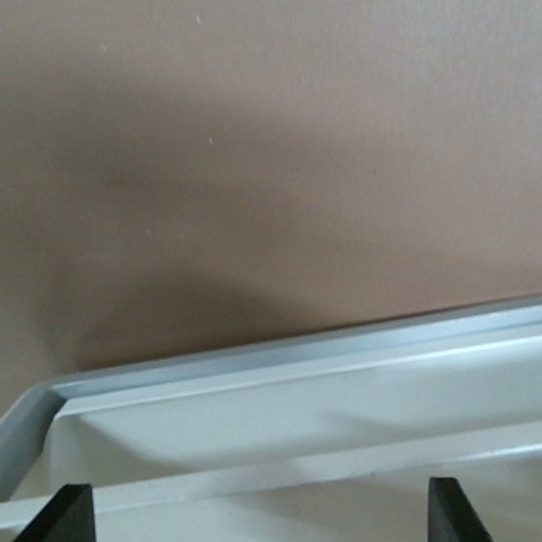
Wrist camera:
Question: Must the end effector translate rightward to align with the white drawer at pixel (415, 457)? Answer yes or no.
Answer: Yes.

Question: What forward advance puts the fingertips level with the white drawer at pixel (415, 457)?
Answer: 0.7 cm.

